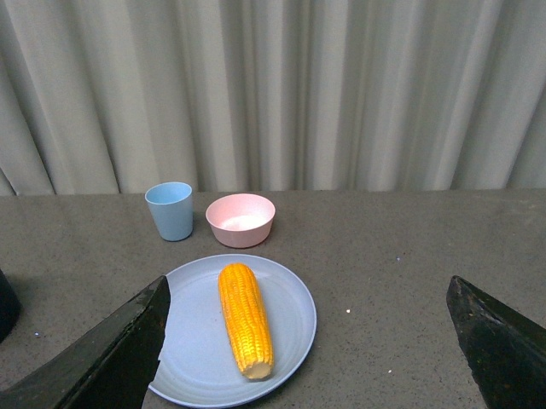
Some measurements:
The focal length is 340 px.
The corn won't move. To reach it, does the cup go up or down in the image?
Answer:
down
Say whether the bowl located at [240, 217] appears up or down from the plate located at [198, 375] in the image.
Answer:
up
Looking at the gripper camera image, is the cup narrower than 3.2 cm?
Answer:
no
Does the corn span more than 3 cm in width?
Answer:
yes
